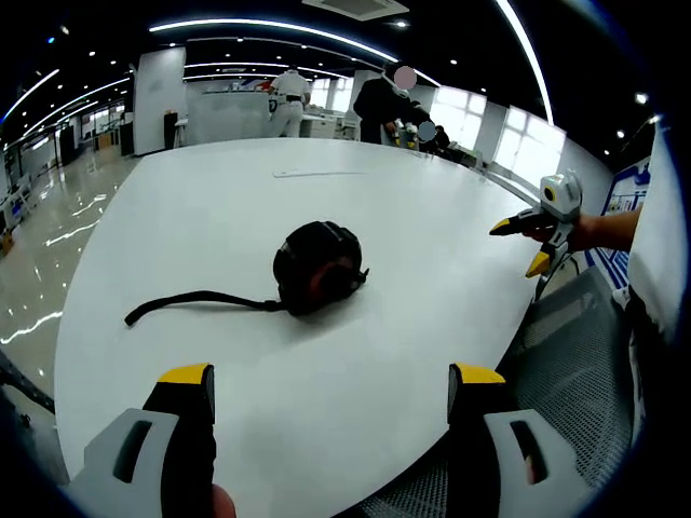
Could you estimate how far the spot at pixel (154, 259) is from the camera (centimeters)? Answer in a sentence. The spot at pixel (154, 259) is at a depth of 24.3 centimetres.
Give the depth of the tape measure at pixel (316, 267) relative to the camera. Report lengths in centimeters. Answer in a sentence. The tape measure at pixel (316, 267) lies at roughly 18.9 centimetres from the camera.
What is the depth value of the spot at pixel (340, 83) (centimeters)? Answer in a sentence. The spot at pixel (340, 83) appears at a camera distance of 531.7 centimetres.
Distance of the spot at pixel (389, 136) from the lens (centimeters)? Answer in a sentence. From the lens, the spot at pixel (389, 136) is about 144.1 centimetres away.
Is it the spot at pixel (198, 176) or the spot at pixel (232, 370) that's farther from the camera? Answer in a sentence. Between the spot at pixel (198, 176) and the spot at pixel (232, 370), the greater distance from the camera belongs to the spot at pixel (198, 176).
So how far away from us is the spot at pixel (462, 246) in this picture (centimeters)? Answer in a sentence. The camera is separated from the spot at pixel (462, 246) by 42.3 centimetres.
